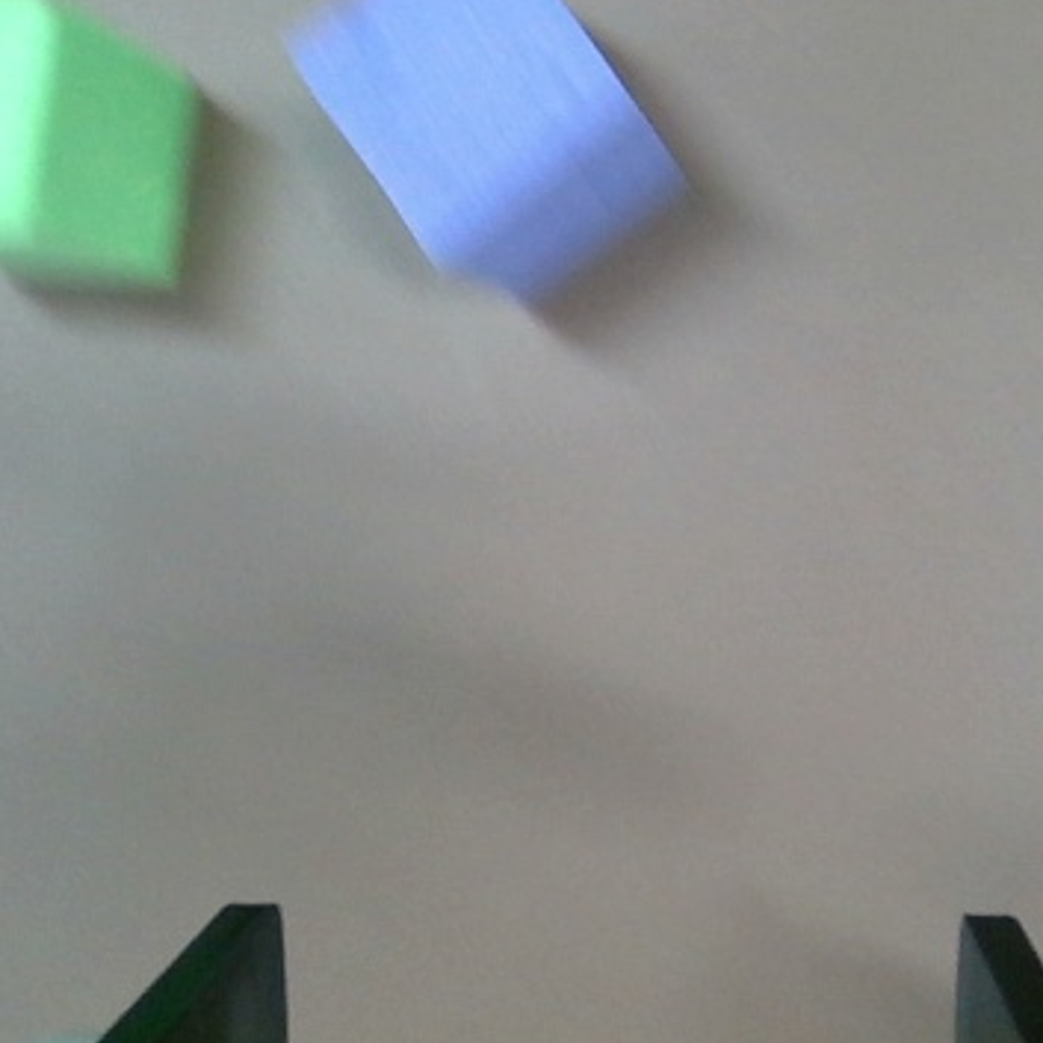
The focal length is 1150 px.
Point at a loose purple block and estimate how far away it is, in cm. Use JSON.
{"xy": [488, 96], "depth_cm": 25.9}
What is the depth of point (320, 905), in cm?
33.5
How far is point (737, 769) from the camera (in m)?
0.315
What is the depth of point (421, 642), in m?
0.329
